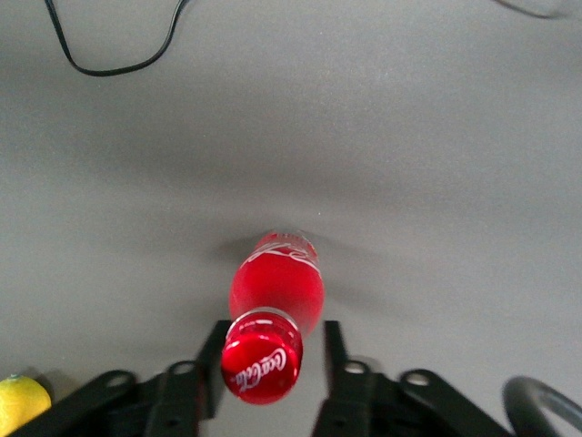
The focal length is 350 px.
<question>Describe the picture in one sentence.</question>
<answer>A red Coca-Cola bottle sits near a black gripper on a plain grey surface, with part of a yellow lemon-like object at the lower left and a dark cable at the top.</answer>
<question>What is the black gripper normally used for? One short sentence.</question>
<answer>It is used for grasping and holding objects.</answer>
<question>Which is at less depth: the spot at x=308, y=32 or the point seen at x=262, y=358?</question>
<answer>The spot at x=308, y=32 and the point seen at x=262, y=358 differ in depth, and the closer of them is the point seen at x=262, y=358.</answer>
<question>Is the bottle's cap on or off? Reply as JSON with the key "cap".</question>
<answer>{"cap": "on"}</answer>
